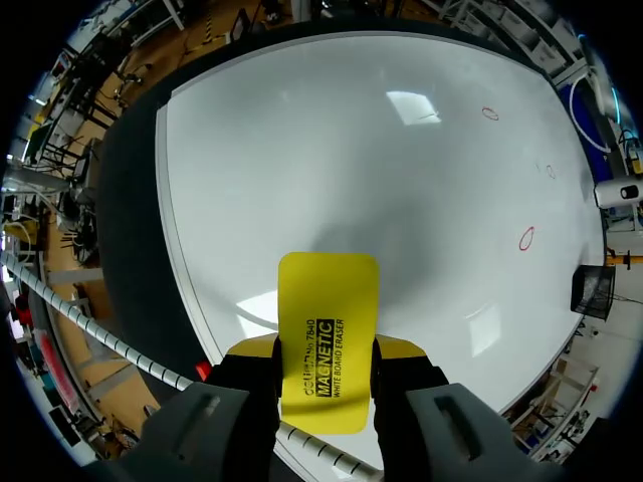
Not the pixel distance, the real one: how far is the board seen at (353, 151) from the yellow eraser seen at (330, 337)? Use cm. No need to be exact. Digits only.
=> 14
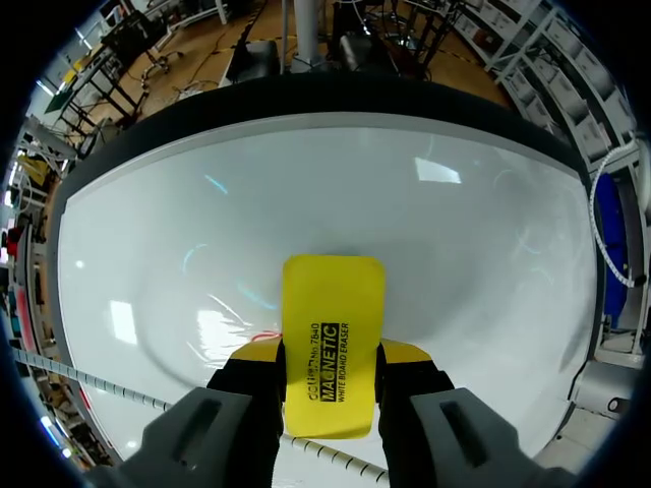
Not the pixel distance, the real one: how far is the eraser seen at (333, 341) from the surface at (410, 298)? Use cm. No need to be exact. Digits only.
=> 6
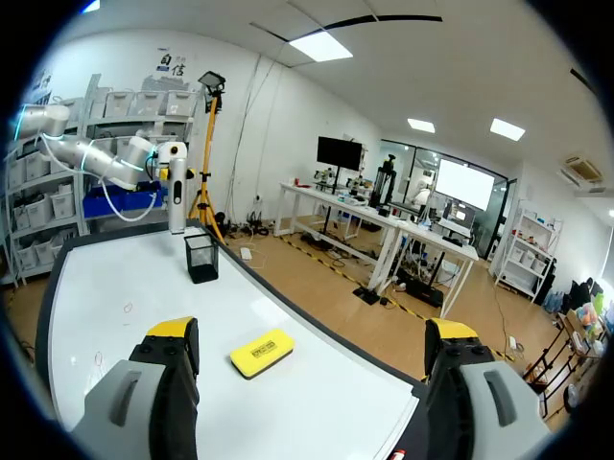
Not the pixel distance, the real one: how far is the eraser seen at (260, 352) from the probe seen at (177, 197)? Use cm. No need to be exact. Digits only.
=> 38
